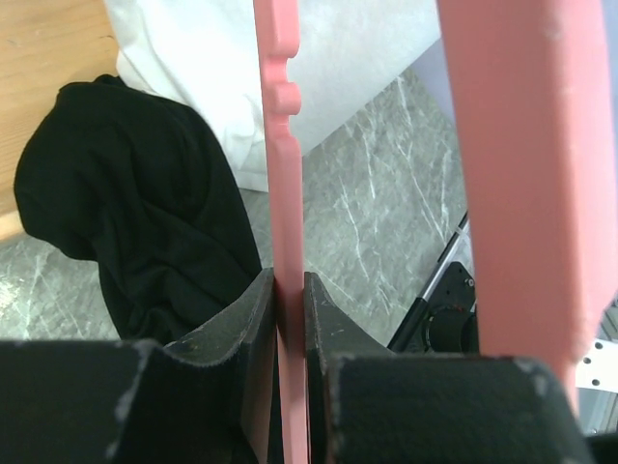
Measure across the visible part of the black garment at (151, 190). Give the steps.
True size ~ 14.7 cm
Opposite edges: (76, 258), (213, 135)
Size in the image = sqrt((213 - 76)**2 + (258 - 135)**2) = 184 px
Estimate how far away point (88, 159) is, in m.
0.257
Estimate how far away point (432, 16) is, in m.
0.188
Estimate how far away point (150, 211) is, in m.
0.291
